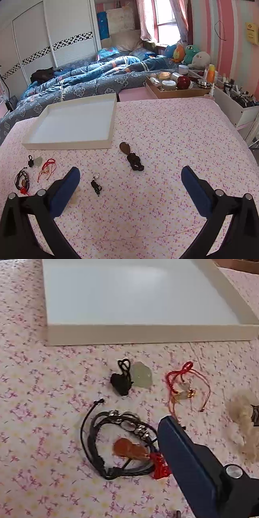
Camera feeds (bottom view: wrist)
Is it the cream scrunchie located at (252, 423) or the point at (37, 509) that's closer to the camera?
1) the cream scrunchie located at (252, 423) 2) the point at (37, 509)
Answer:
2)
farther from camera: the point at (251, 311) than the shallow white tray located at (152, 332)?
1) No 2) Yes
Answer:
2)
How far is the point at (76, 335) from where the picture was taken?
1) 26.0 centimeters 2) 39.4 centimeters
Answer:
1)
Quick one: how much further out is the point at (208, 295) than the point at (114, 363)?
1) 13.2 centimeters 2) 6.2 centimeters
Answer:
1)
